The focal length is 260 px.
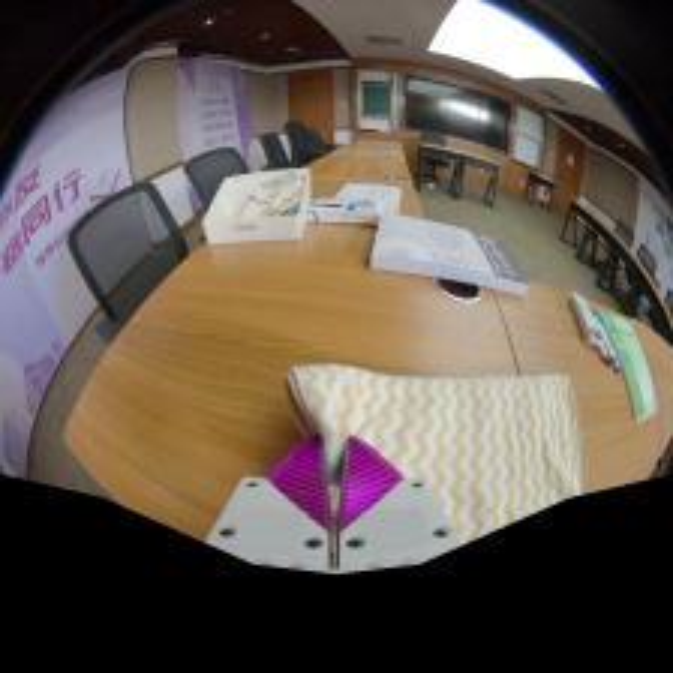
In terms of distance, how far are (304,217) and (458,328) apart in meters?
0.397

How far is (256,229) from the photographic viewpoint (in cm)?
49.2

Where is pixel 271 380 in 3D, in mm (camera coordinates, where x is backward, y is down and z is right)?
(-275, 48, -70)

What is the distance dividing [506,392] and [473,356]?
2.80 inches

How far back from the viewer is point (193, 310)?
356 mm

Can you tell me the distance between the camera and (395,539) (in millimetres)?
62

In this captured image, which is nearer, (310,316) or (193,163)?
(310,316)

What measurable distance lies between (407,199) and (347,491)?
0.800 metres

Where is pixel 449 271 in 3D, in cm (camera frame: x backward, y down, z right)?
(-39.0, -10.3, 18.1)

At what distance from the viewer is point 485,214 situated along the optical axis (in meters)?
2.823

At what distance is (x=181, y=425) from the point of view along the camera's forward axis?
23.0 centimetres

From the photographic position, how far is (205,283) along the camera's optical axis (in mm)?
405

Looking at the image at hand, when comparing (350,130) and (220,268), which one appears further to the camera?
(350,130)

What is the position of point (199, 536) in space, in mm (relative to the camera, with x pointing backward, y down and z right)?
(-152, 176, -120)

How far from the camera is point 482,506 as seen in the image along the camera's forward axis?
5.92 inches

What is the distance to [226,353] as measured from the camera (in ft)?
0.985

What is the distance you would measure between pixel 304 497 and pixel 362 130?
581.9 centimetres

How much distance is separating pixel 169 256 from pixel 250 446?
1.008 m

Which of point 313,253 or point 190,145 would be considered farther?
point 190,145

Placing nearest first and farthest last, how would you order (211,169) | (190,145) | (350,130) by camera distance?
(211,169) → (190,145) → (350,130)

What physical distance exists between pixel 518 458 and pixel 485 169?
419.3 cm

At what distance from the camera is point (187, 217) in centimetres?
251.0

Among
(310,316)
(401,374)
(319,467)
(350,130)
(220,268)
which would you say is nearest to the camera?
(319,467)
